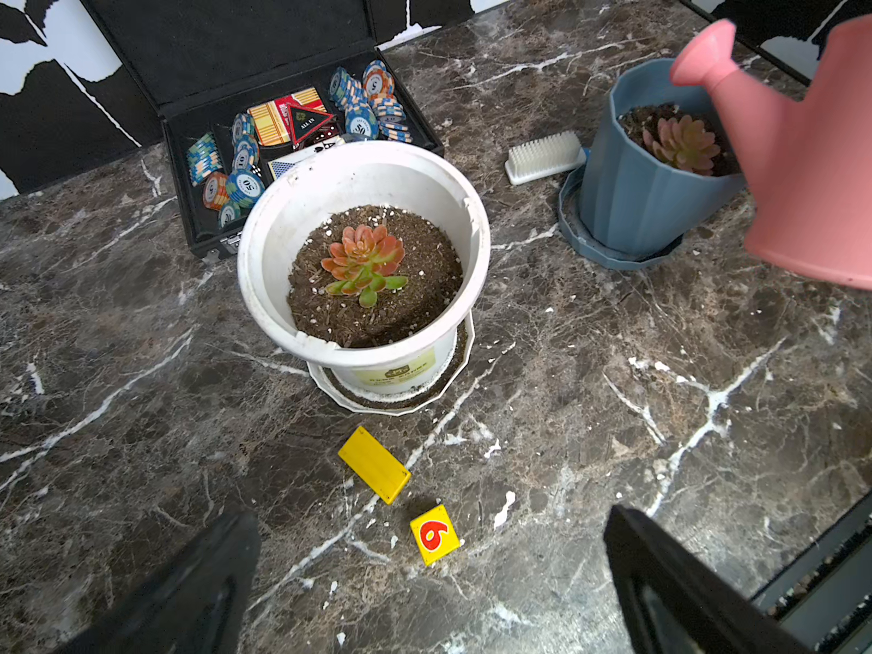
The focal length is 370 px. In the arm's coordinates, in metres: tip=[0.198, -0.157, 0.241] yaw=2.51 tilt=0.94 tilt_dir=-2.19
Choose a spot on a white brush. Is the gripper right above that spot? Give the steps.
White brush: at (549, 155)
Spot straight below the gripper: (433, 518)
Offset right in the picture ≈ 0.134 m
Offset up in the picture ≈ 0.341 m
Picture right, in the arm's axes = (cos(yaw), sin(yaw)) = (cos(2.51), sin(2.51)) = (-0.807, 0.590)
Picture up, in the arm's axes = (-sin(yaw), cos(yaw)) = (-0.590, -0.807)
Move = offset right × picture right + offset up × picture up = 0.134 × (-0.807, 0.590) + 0.341 × (-0.590, -0.807) = (-0.309, -0.196) m
New position = tip + move = (0.198, -0.157) + (-0.309, -0.196) = (-0.111, -0.353) m
Length of the move = √((-0.309)² + (-0.196)²) = 0.366 m
Lined up (within 0.02 m)? 0.366 ≥ 0.02, so no
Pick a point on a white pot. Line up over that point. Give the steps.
White pot: at (375, 171)
Spot straight below the gripper: (433, 518)
Offset right in the picture ≈ -0.043 m
Offset up in the picture ≈ 0.225 m
Picture right, in the arm's axes = (cos(yaw), sin(yaw)) = (cos(2.51), sin(2.51)) = (-0.807, 0.590)
Picture up, in the arm's axes = (-sin(yaw), cos(yaw)) = (-0.590, -0.807)
Move = offset right × picture right + offset up × picture up = -0.043 × (-0.807, 0.590) + 0.225 × (-0.590, -0.807) = (-0.098, -0.207) m
New position = tip + move = (0.198, -0.157) + (-0.098, -0.207) = (0.100, -0.364) m
Length of the move = √((-0.098)² + (-0.207)²) = 0.229 m
Lined up before moving (within 0.02 m)? 0.229 ≥ 0.02, so no
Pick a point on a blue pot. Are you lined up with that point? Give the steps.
Blue pot: at (643, 200)
Spot straight below the gripper: (433, 518)
Offset right in the picture ≈ 0.180 m
Offset up in the picture ≈ 0.223 m
Picture right, in the arm's axes = (cos(yaw), sin(yaw)) = (cos(2.51), sin(2.51)) = (-0.807, 0.590)
Picture up, in the arm's axes = (-sin(yaw), cos(yaw)) = (-0.590, -0.807)
Move = offset right × picture right + offset up × picture up = 0.180 × (-0.807, 0.590) + 0.223 × (-0.590, -0.807) = (-0.277, -0.074) m
New position = tip + move = (0.198, -0.157) + (-0.277, -0.074) = (-0.079, -0.231) m
Length of the move = √((-0.277)² + (-0.074)²) = 0.287 m
Lined up (within 0.02 m)? 0.287 ≥ 0.02, so no
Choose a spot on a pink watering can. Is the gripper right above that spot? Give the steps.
Pink watering can: at (851, 157)
Spot straight below the gripper: (433, 518)
Offset right in the picture ≈ 0.223 m
Offset up in the picture ≈ 0.158 m
Picture right, in the arm's axes = (cos(yaw), sin(yaw)) = (cos(2.51), sin(2.51)) = (-0.807, 0.590)
Picture up, in the arm's axes = (-sin(yaw), cos(yaw)) = (-0.590, -0.807)
Move = offset right × picture right + offset up × picture up = 0.223 × (-0.807, 0.590) + 0.158 × (-0.590, -0.807) = (-0.273, 0.004) m
New position = tip + move = (0.198, -0.157) + (-0.273, 0.004) = (-0.075, -0.153) m
Length of the move = √((-0.273)² + 0.004²) = 0.273 m
Lined up (within 0.02 m)? 0.273 ≥ 0.02, so no
